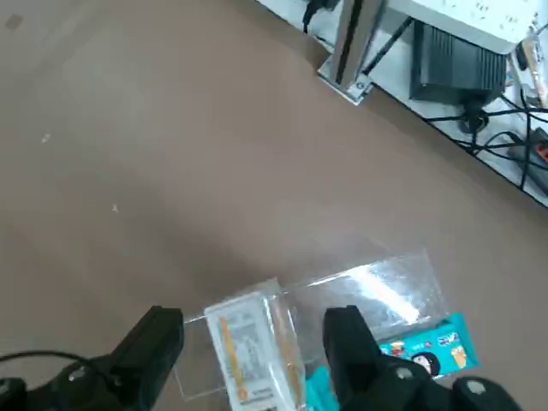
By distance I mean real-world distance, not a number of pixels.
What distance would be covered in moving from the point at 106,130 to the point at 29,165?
13.9 centimetres

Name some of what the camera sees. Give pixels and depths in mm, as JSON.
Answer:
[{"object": "cookies", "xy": [253, 352], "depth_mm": 190}]

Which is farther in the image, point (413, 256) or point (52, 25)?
point (52, 25)

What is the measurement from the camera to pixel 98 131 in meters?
0.541

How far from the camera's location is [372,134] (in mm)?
518

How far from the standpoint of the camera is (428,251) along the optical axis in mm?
490

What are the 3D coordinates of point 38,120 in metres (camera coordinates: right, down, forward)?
(-0.399, -0.149, 0.549)

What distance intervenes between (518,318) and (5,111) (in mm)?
870

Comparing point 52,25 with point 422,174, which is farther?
point 52,25

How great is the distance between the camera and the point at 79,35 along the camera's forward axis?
56.8cm

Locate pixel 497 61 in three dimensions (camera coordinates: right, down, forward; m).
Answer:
(0.317, -0.212, 0.471)

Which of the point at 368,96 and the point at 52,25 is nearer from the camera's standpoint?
the point at 368,96

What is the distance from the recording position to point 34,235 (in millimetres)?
522

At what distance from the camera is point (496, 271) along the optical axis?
482 millimetres

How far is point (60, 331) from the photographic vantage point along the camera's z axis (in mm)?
500

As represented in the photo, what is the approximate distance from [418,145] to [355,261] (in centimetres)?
20.5

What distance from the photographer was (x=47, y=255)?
1.697 feet

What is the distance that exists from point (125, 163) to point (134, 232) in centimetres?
11.4
